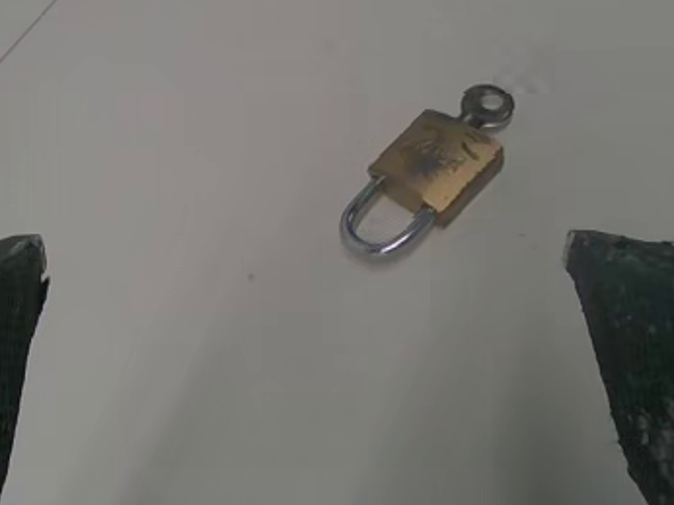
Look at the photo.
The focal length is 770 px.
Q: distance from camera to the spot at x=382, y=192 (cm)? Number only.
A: 19.4
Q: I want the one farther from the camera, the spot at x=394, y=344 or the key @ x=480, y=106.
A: key @ x=480, y=106
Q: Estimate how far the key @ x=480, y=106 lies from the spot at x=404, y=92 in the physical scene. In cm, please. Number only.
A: 2.2
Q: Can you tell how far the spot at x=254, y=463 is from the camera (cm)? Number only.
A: 16.7
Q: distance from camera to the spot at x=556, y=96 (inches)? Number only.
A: 7.8
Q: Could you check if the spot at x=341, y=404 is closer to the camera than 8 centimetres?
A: no
